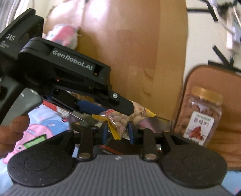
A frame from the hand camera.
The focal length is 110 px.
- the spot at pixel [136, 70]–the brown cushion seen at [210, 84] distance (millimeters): 241
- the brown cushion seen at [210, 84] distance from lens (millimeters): 233
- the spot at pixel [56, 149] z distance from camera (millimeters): 55
